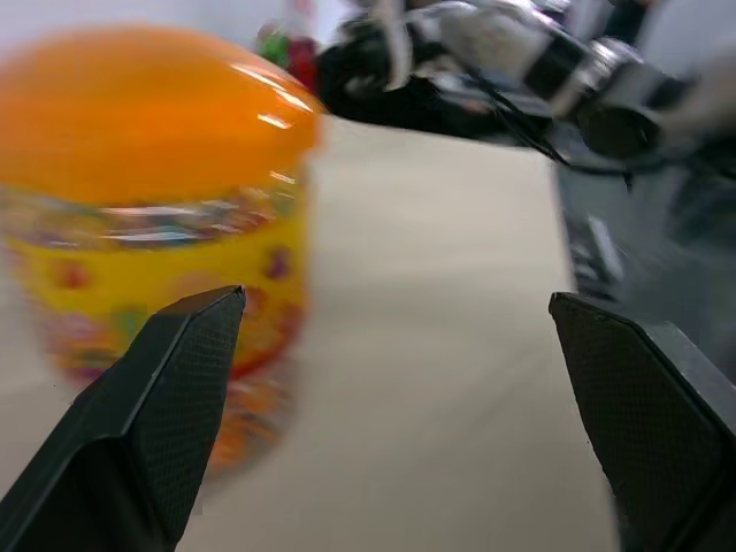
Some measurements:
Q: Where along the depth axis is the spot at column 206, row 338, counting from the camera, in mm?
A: 78 mm
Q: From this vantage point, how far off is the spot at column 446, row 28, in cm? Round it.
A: 35 cm
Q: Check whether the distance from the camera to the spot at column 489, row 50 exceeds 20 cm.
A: Yes
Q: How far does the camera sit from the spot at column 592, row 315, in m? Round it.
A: 0.09 m
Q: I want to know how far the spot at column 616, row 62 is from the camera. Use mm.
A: 340 mm
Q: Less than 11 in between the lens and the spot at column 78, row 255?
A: Yes
